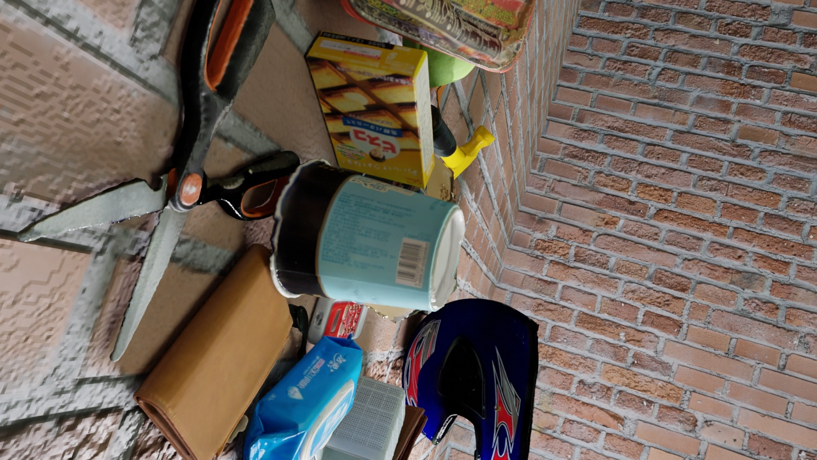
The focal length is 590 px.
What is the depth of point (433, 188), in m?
0.528
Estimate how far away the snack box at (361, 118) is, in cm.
48.5
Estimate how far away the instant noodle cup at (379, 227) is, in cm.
44.0
